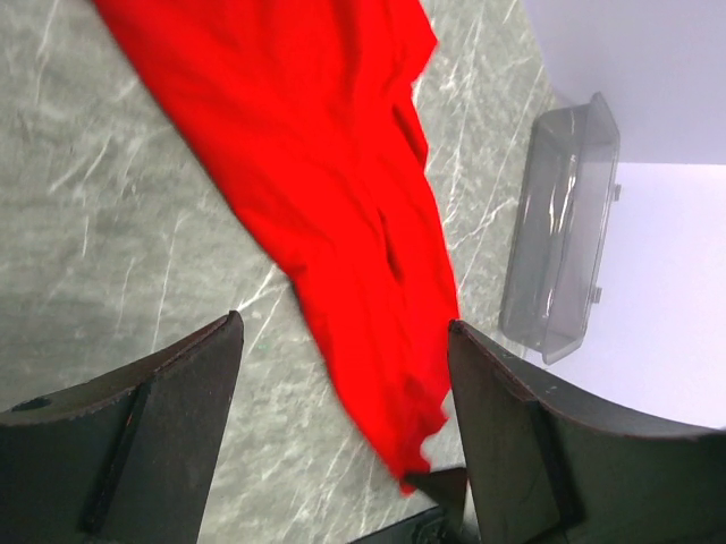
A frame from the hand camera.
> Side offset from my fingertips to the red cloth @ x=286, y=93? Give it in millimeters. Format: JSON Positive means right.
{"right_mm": -46}
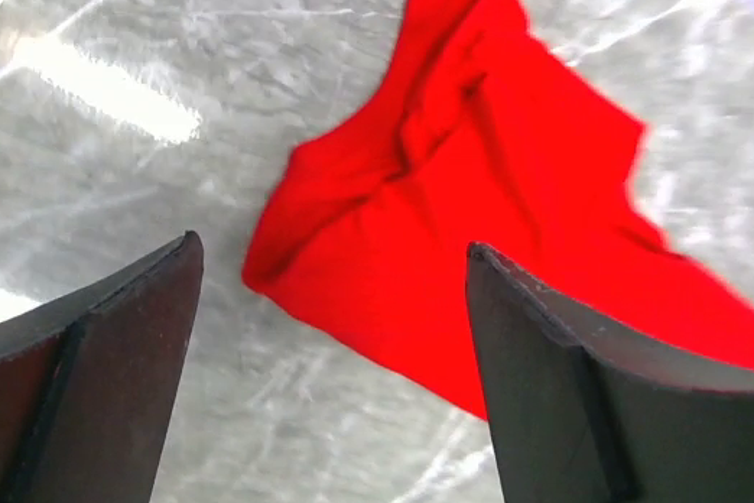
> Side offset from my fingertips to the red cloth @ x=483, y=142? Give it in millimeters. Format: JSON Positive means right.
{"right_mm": 86}
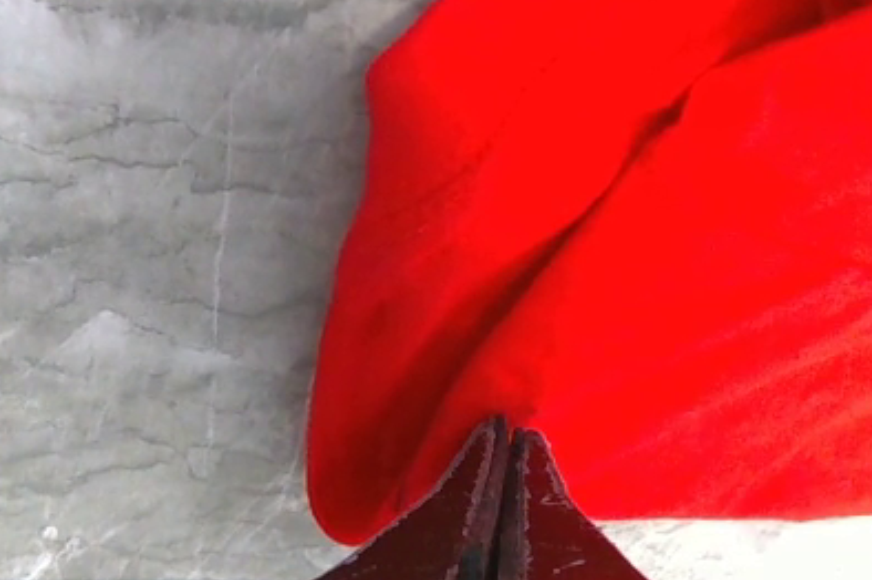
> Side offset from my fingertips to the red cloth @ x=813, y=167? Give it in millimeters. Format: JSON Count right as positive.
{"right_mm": 52}
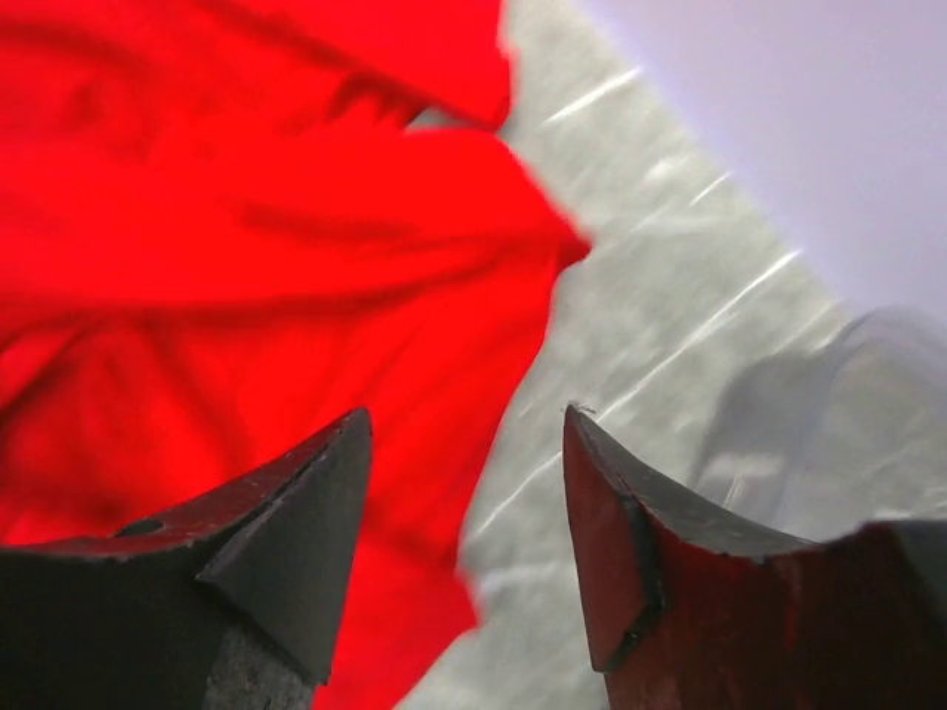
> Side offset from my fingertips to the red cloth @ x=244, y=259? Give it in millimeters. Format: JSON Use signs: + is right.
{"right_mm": -93}
